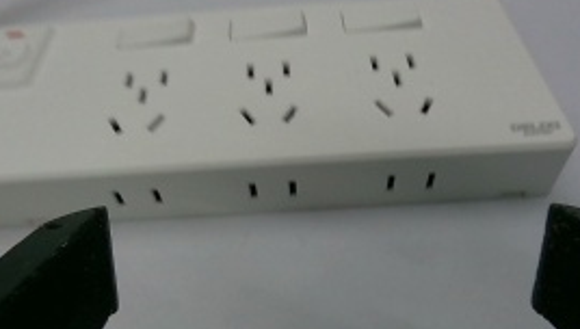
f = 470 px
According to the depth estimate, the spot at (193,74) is 16.9 cm from the camera.
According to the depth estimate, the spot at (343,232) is 15.2 cm from the camera.
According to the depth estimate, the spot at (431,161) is 14.4 cm from the camera.
